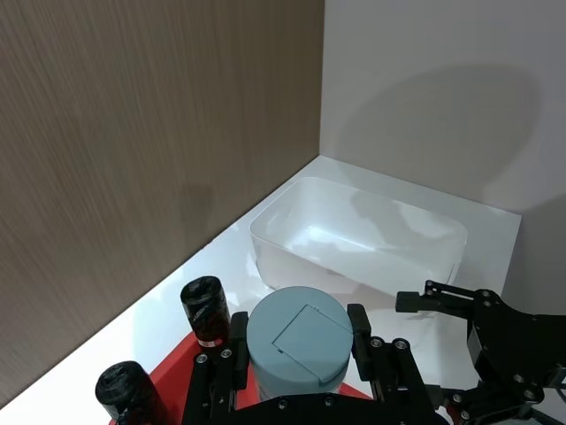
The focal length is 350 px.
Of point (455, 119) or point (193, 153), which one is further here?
point (455, 119)

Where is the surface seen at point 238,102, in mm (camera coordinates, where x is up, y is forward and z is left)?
(189, 629, 83)

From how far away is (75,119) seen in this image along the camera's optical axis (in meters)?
0.41

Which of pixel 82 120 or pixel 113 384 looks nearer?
pixel 113 384

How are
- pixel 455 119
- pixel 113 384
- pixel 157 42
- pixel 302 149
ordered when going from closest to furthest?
pixel 113 384 → pixel 157 42 → pixel 455 119 → pixel 302 149

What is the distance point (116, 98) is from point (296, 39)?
16.17 inches

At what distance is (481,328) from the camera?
0.812 feet

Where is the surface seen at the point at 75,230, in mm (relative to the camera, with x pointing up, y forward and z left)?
(-31, 456, 275)

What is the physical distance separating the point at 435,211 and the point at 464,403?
23.65 inches

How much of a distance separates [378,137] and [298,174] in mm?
215

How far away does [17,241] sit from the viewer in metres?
0.40

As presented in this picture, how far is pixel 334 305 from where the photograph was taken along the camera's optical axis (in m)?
0.18

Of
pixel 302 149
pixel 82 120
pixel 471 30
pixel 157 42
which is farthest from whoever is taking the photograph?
pixel 302 149

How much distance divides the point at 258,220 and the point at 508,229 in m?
0.52

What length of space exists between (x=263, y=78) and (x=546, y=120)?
527 mm

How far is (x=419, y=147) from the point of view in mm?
794

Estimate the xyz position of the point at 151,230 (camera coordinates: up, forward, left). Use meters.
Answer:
(-0.038, 0.565, 0.216)

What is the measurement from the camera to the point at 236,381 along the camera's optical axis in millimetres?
159

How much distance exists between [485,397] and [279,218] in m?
0.45

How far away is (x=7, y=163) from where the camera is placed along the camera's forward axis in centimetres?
36.8

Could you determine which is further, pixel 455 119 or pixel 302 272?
pixel 455 119

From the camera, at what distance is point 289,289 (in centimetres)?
18.3

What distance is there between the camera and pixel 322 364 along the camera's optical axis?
16.0cm
